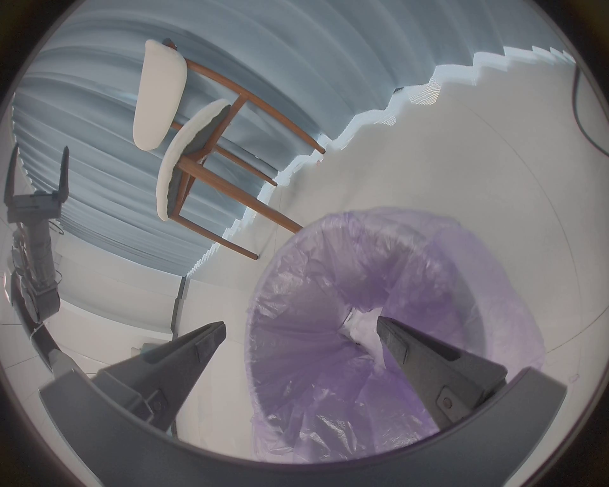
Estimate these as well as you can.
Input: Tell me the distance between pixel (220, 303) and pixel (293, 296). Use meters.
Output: 0.972 meters
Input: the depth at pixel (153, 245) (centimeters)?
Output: 141.0 centimeters
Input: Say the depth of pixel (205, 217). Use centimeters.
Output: 106.0 centimeters
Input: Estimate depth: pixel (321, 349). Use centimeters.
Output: 21.8 centimeters
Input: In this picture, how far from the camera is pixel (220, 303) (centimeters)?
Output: 95.6 centimeters
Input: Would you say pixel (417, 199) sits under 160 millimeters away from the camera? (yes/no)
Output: No
